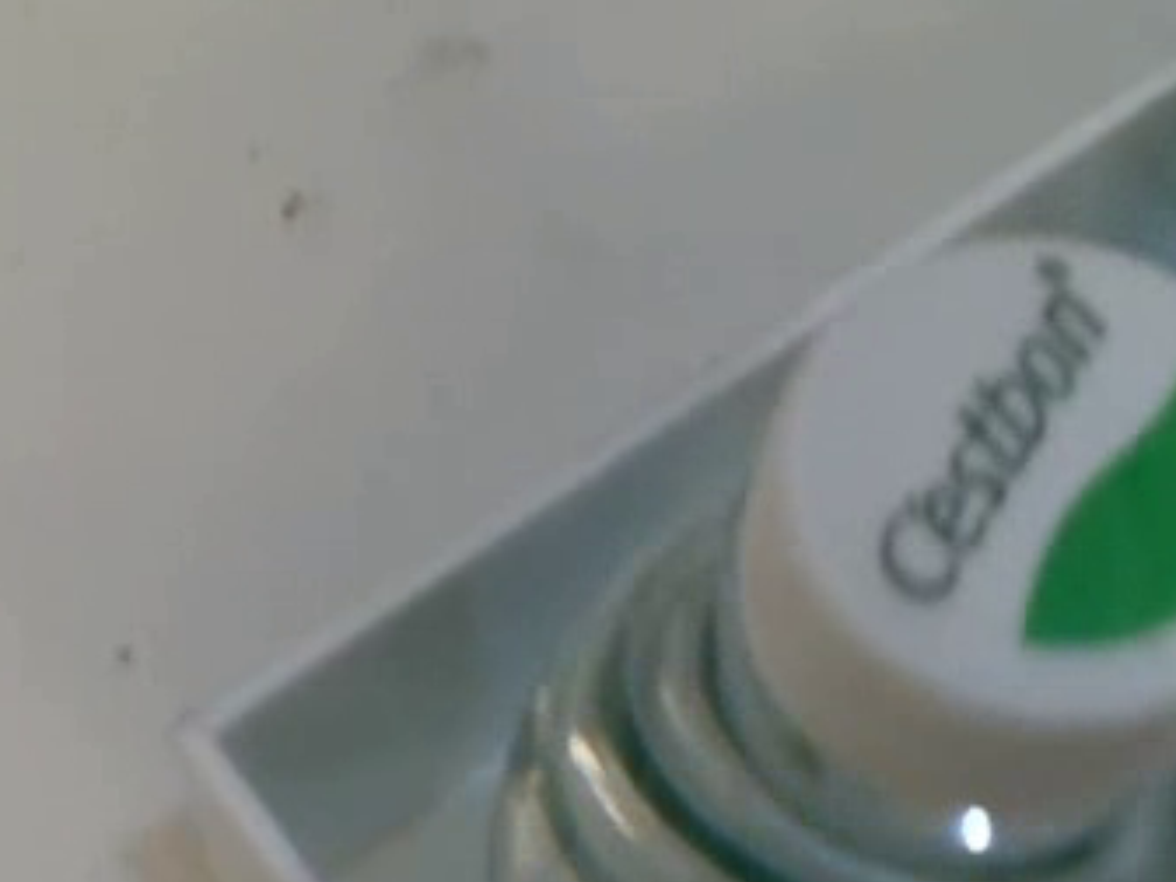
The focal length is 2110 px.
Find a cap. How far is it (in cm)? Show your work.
Position in the image: (1030, 530)
Opposite edges: (890, 799), (1154, 270)
Apparent span = √((1154 - 890)² + (799 - 270)²) = 591 px
Real span ≈ 3.6 cm
Distance from the camera = focal length · real span / apparent span = 2110 · 3.6 / 591 = 12.9 cm
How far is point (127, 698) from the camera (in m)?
0.33
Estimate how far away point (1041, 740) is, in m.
0.12
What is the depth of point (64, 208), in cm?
35.4
